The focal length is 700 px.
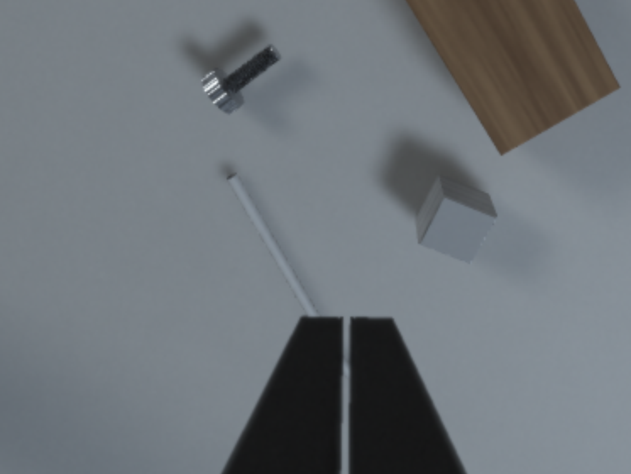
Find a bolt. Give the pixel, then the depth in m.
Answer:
(234, 82), 0.215 m

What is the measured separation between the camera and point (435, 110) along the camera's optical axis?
0.224 metres

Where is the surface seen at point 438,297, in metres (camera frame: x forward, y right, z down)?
(0.256, 0.045, 0.022)

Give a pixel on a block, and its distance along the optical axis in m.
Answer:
(455, 219), 0.220 m

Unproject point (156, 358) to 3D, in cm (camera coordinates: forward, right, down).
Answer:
(27.7, -6.1, 4.6)

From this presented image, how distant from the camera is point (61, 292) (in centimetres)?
26.7

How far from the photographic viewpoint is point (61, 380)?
28.6 cm

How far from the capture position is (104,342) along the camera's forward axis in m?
0.276

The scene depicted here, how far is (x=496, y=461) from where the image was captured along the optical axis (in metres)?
0.289

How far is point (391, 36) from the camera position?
0.702 ft

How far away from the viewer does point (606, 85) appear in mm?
186

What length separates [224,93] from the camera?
0.696 feet
